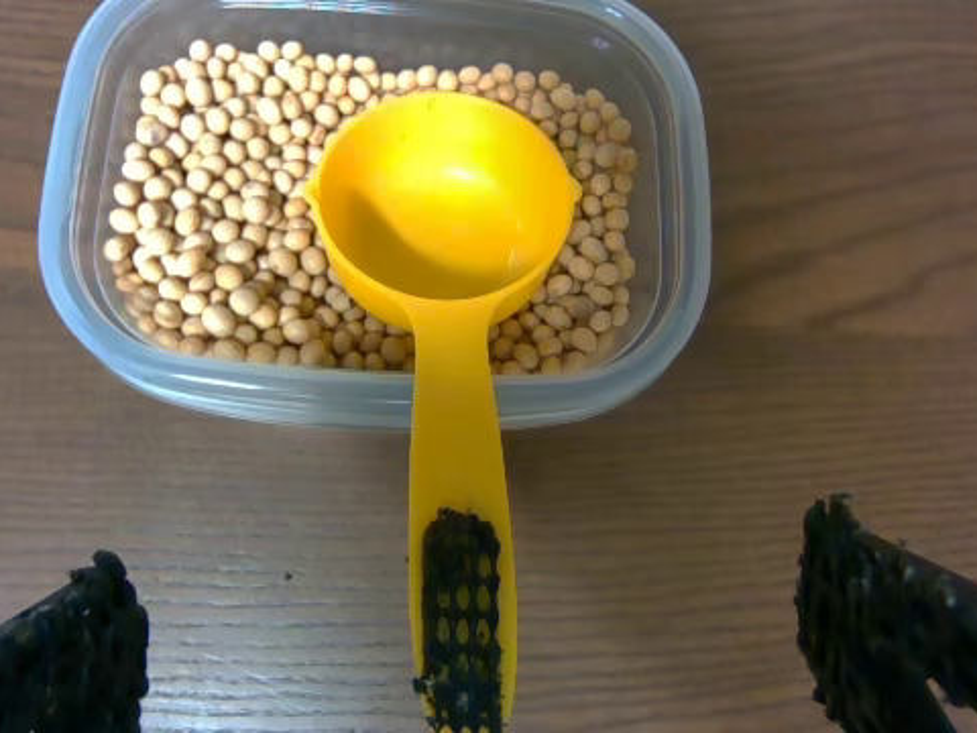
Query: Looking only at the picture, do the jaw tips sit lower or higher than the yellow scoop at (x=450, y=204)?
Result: lower
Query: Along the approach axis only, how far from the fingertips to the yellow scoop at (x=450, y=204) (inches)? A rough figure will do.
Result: 5
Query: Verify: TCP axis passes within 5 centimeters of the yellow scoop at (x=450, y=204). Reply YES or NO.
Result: YES
